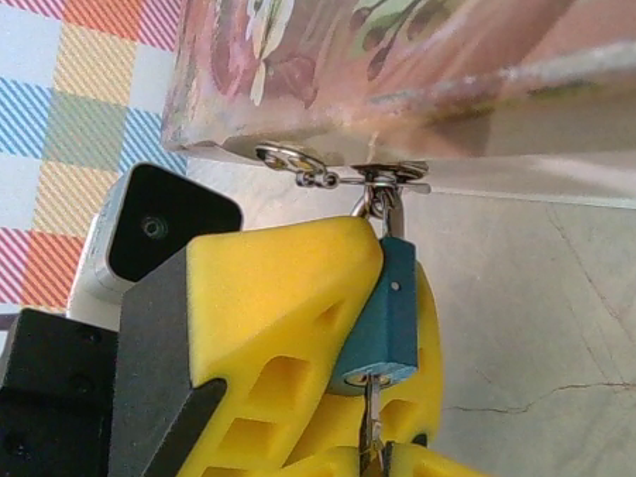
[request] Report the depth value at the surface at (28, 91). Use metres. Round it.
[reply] The camera is 0.69 metres from the surface at (28, 91).
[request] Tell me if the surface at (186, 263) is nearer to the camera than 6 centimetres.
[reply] nope
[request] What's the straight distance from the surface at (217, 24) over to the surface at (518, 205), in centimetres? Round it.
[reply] Close to 10 centimetres.
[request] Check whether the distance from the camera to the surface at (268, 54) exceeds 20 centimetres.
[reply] nope
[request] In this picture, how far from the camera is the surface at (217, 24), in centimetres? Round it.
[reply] It's about 15 centimetres away.
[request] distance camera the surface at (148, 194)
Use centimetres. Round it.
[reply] 18 centimetres or so.
